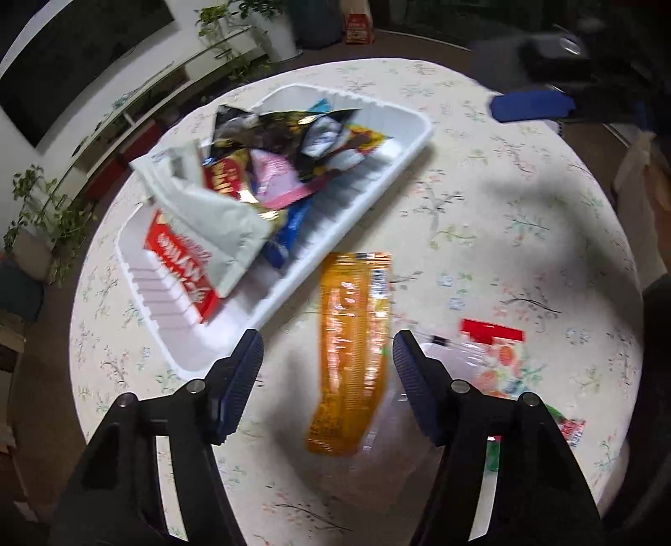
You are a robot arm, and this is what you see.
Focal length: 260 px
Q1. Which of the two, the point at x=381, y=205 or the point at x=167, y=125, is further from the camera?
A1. point at x=167, y=125

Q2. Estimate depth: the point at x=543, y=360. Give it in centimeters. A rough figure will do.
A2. 9

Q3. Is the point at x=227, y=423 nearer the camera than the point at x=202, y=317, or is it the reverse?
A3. point at x=227, y=423

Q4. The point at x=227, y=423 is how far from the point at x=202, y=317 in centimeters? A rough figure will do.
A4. 10

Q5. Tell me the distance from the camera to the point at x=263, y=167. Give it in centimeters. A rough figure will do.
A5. 14

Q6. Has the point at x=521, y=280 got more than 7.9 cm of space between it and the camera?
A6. yes

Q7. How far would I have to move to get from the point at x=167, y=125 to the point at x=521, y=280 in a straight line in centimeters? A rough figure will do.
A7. 207

